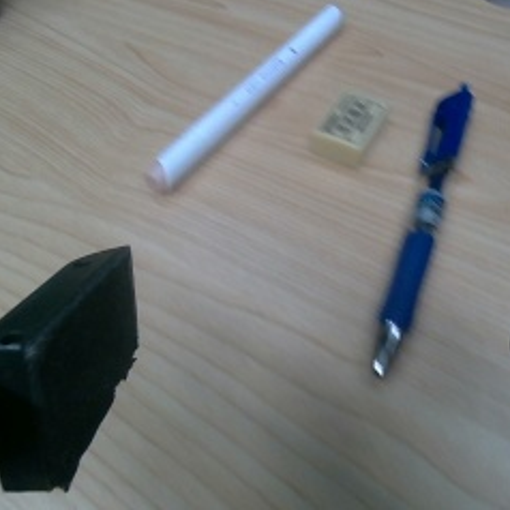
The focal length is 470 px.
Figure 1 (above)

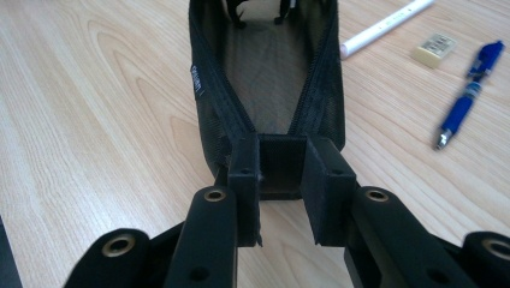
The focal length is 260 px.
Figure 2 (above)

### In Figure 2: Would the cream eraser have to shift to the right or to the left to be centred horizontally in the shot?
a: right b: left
b: left

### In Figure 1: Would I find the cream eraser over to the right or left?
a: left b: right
b: right

